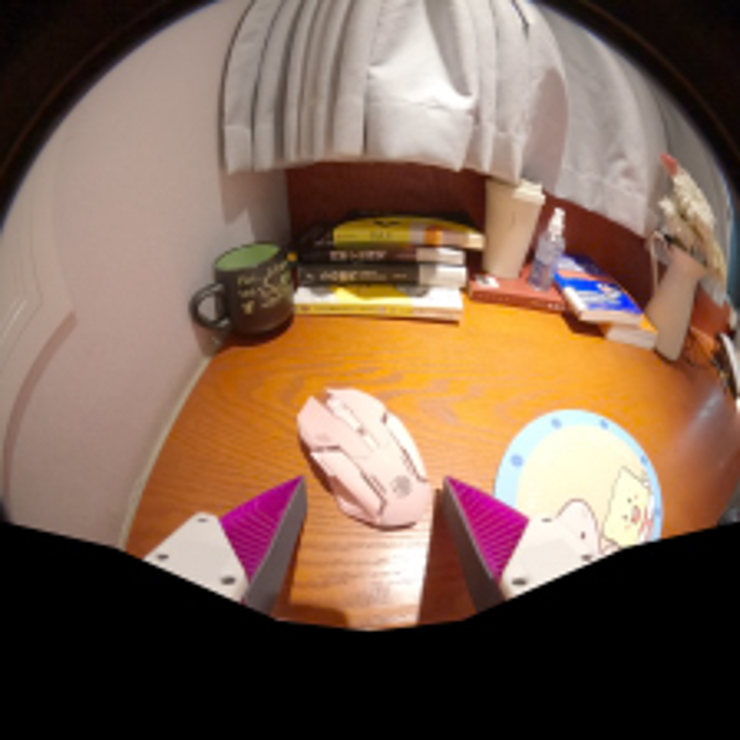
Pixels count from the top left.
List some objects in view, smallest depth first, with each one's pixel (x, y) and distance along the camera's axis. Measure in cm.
- pink computer mouse: [371, 460], 17.8 cm
- dark green mug: [252, 289], 27.2 cm
- beige paper cup: [513, 213], 32.0 cm
- clear spray bottle: [550, 246], 33.0 cm
- book: [361, 298], 35.0 cm
- book: [586, 289], 35.0 cm
- book: [407, 275], 35.1 cm
- book: [365, 252], 35.2 cm
- book: [374, 229], 35.6 cm
- book: [487, 289], 37.6 cm

